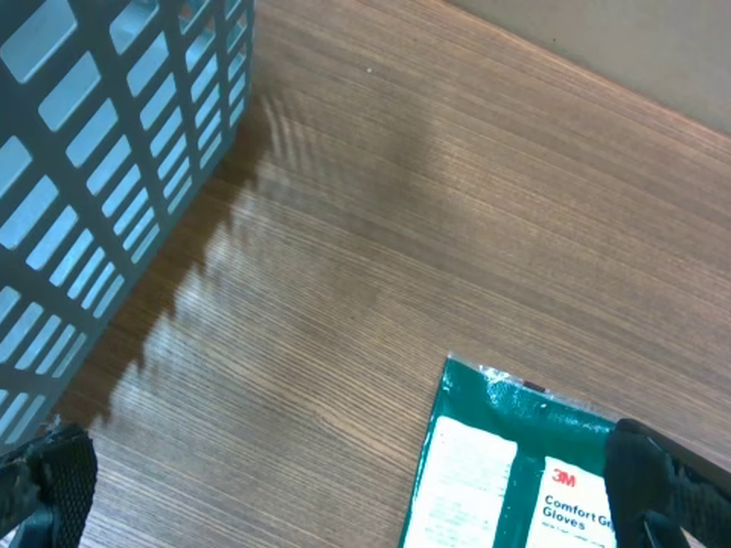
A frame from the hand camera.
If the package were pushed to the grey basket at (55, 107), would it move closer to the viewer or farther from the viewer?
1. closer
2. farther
1
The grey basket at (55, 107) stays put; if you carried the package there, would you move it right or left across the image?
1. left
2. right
1
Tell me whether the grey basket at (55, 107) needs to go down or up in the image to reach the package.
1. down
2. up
1
